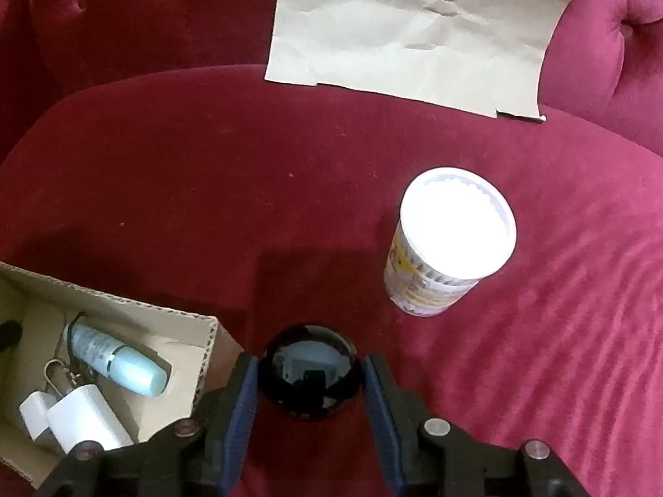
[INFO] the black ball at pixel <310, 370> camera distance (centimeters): 11.0
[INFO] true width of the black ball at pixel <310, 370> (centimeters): 3.4
